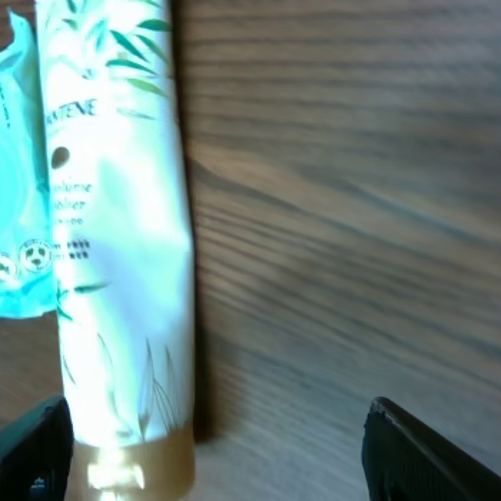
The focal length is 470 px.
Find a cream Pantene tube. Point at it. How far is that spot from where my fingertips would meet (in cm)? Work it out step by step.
Where the fingertips would meet: pixel (213, 425), depth ≈ 9.5 cm
Cream Pantene tube: pixel (119, 192), depth ≈ 16.0 cm
Forward = object depth - fingertip depth = 16.0 - 9.5 = 6.5 cm
Right of the fingertips ≈ -3.3 cm
Down from the fingertips ≈ -5.6 cm
Distance = sqrt(forward^2 + right^2 + down^2) = sqrt(6.5^2 + (-3.3)^2 + (-5.6)^2) = 9.2 cm
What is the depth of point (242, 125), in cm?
17.1
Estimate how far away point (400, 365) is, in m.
0.16
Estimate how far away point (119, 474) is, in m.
0.17
